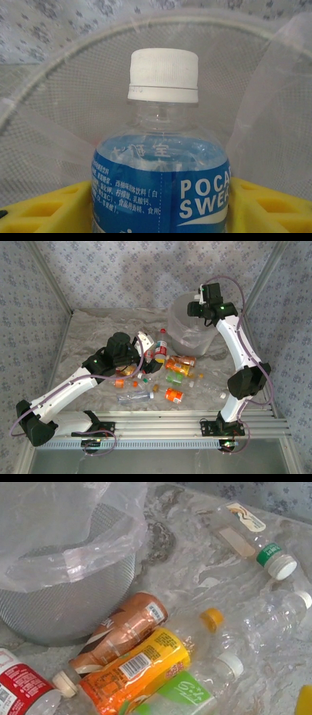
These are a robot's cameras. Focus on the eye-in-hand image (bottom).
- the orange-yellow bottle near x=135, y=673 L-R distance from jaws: Left 3 mm
